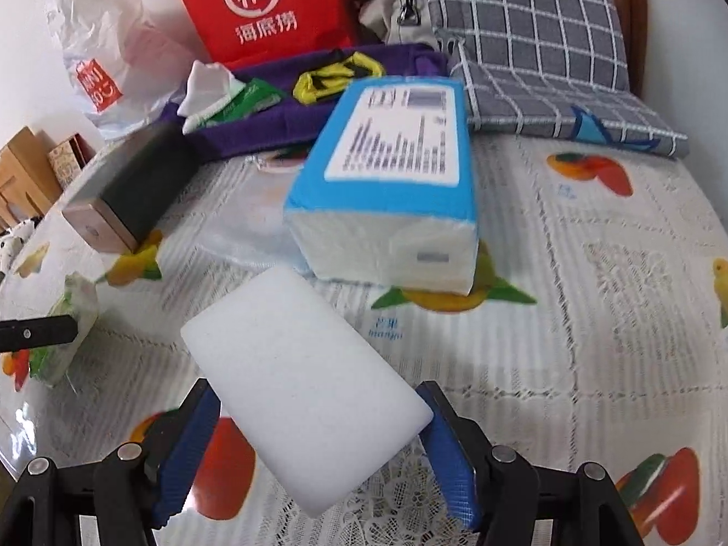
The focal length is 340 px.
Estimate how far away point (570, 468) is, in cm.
10.3
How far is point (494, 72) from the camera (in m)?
0.268
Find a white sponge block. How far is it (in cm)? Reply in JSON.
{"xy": [323, 410], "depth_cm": 9.5}
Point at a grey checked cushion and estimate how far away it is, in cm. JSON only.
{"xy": [518, 52], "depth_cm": 25.6}
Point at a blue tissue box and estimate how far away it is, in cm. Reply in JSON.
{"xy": [381, 198], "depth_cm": 13.9}
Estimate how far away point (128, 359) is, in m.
0.199
